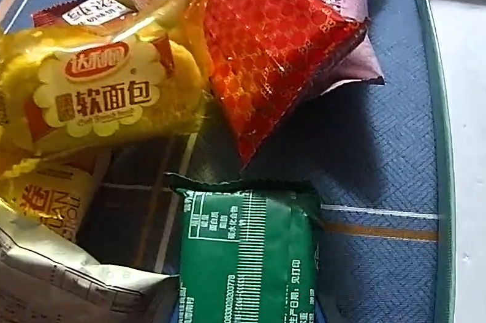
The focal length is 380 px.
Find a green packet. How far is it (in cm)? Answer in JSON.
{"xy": [248, 267], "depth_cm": 10.9}
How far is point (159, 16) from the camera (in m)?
0.120
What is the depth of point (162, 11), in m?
0.123
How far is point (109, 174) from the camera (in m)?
0.162
